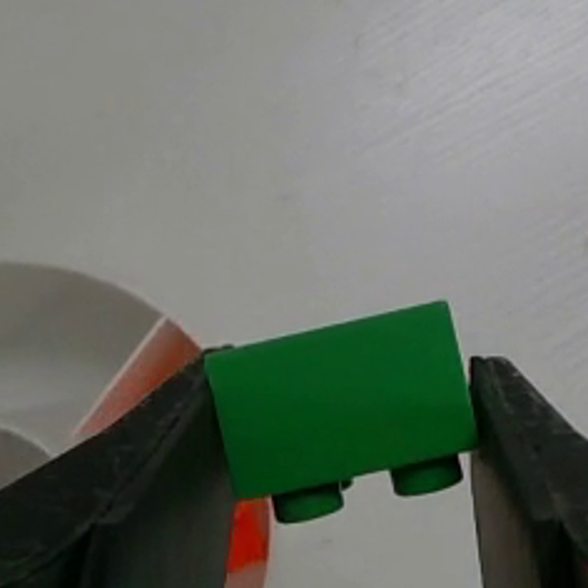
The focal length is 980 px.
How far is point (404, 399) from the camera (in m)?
0.13
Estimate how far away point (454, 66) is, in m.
0.38
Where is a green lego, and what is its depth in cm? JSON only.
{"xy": [330, 404], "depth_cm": 12.7}
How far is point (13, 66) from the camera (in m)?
0.37
